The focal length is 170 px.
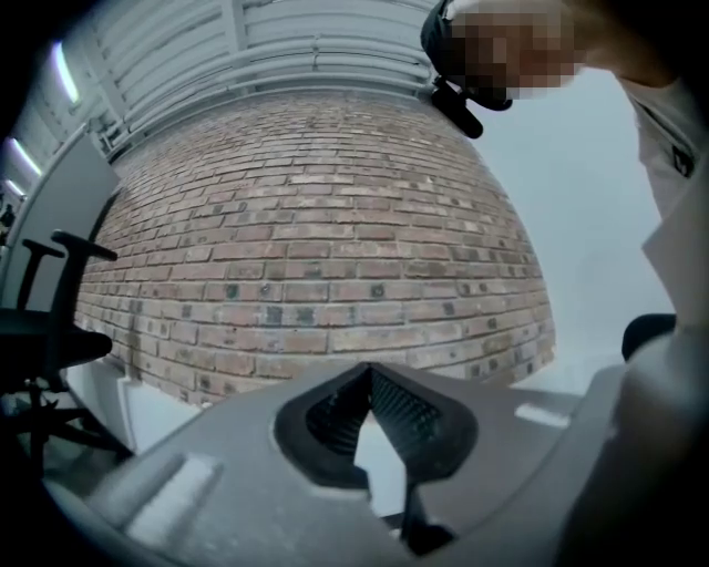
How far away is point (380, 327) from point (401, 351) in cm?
7.6

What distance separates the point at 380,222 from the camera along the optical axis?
0.47m

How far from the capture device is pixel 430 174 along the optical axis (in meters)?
0.59

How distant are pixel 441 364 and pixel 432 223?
42.0cm

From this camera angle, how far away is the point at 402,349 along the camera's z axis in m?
0.37

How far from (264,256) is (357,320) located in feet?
0.95

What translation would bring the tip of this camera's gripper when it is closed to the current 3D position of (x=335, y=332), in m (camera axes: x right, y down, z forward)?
(-0.065, 0.061, 0.253)

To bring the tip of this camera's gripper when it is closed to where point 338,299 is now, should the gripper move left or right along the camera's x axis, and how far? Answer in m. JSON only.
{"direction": "left", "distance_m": 0.060}

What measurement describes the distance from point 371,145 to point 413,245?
525 millimetres

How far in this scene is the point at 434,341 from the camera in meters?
0.38

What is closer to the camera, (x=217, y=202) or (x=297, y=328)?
(x=297, y=328)

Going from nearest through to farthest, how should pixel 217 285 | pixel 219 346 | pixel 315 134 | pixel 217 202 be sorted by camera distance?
pixel 219 346 < pixel 217 285 < pixel 217 202 < pixel 315 134

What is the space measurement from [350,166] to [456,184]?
45.1 cm

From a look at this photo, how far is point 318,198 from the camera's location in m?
0.48

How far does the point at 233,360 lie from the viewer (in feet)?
1.02

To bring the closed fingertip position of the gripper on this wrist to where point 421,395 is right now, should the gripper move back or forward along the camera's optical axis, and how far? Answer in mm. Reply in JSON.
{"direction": "back", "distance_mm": 46}

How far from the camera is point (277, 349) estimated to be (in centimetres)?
33.5

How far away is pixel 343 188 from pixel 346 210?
98mm

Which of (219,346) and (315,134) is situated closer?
(219,346)

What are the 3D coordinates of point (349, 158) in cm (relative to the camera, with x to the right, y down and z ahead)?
(-4.4, -47.6, 56.0)

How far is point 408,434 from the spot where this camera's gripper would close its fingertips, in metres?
0.05

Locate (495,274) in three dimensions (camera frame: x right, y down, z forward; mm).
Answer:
(453, -26, 474)

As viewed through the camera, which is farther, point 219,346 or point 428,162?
point 428,162

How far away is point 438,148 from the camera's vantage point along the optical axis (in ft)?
2.26

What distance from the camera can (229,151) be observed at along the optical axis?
531mm

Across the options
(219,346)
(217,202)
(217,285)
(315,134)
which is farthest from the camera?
(315,134)

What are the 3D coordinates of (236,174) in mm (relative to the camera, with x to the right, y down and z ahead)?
(-472, -409, 484)
